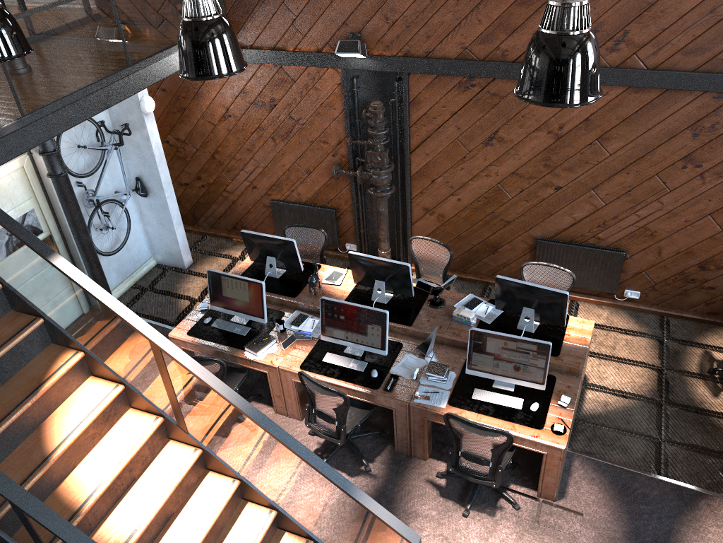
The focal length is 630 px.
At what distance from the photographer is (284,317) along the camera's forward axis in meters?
6.78

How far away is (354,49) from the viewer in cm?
694

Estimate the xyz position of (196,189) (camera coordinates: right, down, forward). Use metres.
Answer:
(-2.47, -1.23, 9.37)

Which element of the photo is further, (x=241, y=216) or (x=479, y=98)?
(x=241, y=216)

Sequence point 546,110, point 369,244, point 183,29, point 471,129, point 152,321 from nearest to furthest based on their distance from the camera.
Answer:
point 183,29, point 546,110, point 471,129, point 152,321, point 369,244

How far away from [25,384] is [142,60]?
3755 millimetres

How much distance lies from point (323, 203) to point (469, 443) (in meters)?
4.38

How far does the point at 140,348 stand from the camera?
12.9ft

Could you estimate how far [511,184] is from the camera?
7374 mm

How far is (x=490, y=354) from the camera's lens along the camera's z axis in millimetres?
5605

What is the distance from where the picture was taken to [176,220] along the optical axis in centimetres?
863

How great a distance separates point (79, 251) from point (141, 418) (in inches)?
155

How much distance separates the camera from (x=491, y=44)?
657 cm

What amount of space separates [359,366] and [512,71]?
3467mm

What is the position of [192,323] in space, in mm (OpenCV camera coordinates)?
(-1835, 563, 6796)

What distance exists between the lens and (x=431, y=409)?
5.58 metres

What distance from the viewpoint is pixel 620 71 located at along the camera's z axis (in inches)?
244

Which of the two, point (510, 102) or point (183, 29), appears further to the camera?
point (510, 102)

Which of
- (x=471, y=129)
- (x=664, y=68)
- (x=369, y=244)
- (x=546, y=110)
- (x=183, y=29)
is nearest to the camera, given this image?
(x=183, y=29)

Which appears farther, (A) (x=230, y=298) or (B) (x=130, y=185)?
(B) (x=130, y=185)

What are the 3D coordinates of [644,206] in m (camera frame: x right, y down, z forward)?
(3.13, -0.71, 6.92)

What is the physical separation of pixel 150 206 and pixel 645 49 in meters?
6.28

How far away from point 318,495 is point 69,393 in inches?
70.3
